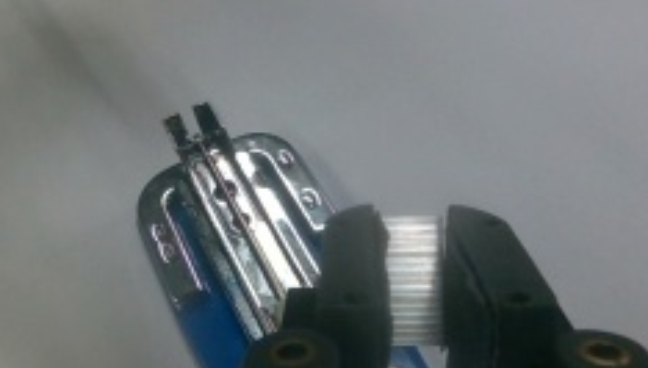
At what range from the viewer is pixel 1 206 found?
0.215 m

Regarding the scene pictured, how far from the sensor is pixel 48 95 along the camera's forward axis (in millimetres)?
245

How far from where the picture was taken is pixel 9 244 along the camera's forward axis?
8.07 inches

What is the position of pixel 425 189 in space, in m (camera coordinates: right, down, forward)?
(0.034, 0.002, 0.201)

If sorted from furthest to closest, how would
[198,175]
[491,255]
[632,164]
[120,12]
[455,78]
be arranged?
[120,12] > [455,78] > [632,164] > [198,175] > [491,255]

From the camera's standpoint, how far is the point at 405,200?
7.85 inches

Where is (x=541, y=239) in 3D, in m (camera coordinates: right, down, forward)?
(0.069, 0.017, 0.185)

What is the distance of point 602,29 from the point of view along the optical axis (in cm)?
23.7

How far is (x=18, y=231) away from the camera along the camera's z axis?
0.682ft

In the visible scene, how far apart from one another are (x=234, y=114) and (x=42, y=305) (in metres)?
0.092

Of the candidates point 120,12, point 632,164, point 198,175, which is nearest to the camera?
point 198,175

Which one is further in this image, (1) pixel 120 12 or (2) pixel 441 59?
(1) pixel 120 12

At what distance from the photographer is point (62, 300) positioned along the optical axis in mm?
191

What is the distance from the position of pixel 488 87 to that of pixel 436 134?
0.031 meters

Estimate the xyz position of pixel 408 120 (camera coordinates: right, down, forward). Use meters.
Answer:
(0.031, -0.023, 0.220)

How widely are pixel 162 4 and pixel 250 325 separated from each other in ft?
0.559

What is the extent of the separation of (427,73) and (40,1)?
0.584 feet

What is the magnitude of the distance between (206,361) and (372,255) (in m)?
0.095

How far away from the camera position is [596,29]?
237mm

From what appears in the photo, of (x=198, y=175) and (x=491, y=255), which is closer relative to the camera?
(x=491, y=255)

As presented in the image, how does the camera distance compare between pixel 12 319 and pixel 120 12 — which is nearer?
pixel 12 319

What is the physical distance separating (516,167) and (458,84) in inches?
1.70

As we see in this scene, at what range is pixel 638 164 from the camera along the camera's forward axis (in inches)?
7.79
